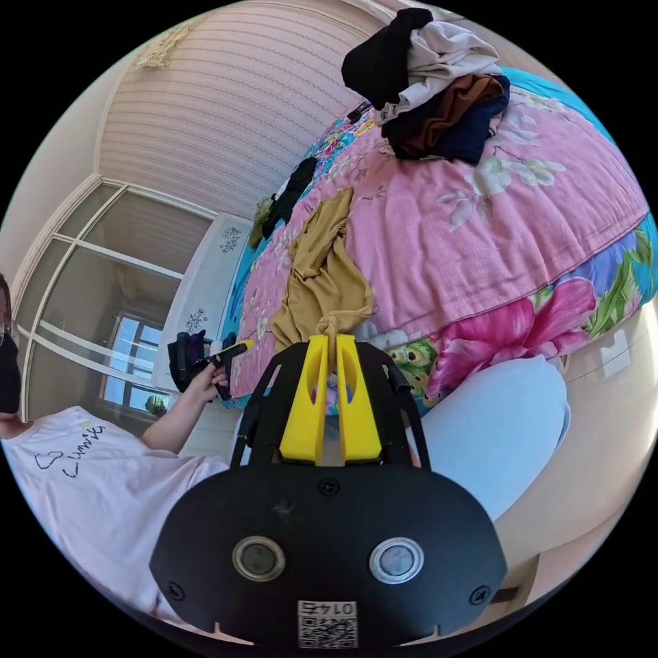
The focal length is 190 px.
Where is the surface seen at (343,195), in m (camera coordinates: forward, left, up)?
(0.405, -0.034, 0.353)

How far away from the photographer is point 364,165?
0.381 m

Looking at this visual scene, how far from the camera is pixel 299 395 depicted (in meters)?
0.079

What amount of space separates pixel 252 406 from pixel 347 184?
58.6 cm

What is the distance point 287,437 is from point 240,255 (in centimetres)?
194.5

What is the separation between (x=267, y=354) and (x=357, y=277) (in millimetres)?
369

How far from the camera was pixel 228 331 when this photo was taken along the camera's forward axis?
123.9cm

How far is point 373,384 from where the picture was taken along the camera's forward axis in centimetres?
8.4

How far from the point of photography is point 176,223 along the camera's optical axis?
55.30 inches

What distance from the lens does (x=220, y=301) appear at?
1400mm

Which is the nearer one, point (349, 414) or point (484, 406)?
point (349, 414)

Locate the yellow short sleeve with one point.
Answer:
[322,274]

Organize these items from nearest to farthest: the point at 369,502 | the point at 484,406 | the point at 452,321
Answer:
the point at 369,502
the point at 484,406
the point at 452,321

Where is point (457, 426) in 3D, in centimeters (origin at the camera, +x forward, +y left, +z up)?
(14.7, -12.1, -8.4)

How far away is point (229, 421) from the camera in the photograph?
130.9cm

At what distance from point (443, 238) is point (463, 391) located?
17.7cm

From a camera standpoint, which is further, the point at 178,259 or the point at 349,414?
the point at 178,259

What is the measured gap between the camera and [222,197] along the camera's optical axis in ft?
4.935
